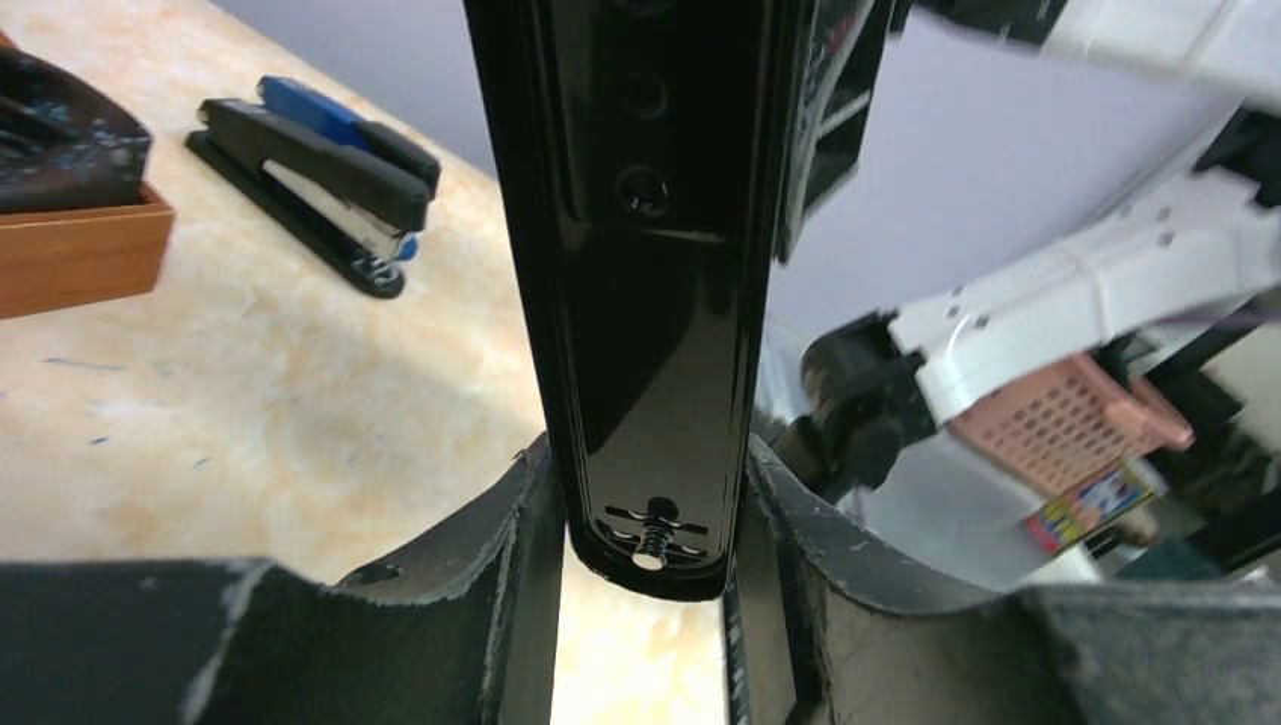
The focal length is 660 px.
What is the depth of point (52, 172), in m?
0.24
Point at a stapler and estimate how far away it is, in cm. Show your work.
Pixel: (336, 174)
Edge pixels: (210, 98), (416, 236)
Apparent span = √((416 - 210)² + (236 - 98)²) = 248 px
Physical span ≈ 14.3 cm
Depth = focal length · physical span / apparent span = 660 · 14.3 / 248 = 38.1 cm
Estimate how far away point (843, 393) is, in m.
0.40
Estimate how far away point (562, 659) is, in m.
0.30
